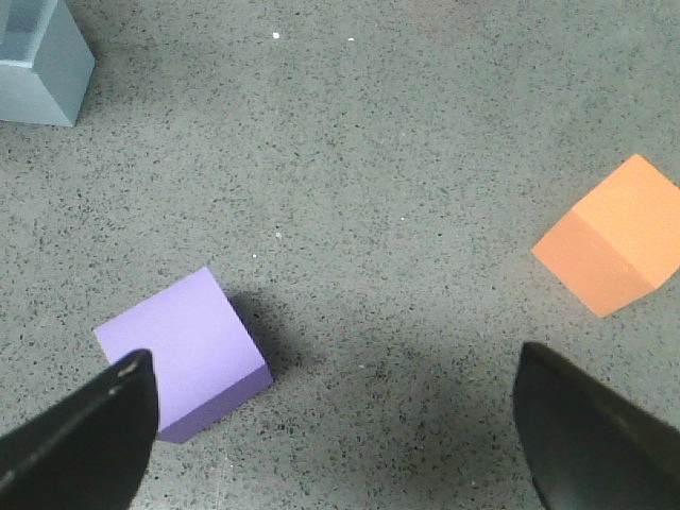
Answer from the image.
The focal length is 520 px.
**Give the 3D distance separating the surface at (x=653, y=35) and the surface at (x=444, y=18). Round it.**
17 centimetres

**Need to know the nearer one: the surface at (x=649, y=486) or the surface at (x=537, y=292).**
the surface at (x=649, y=486)

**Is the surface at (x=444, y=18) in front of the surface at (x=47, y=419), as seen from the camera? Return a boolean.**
false

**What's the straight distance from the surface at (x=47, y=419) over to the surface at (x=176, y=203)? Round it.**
27 centimetres

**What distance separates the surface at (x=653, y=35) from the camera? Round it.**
43 centimetres

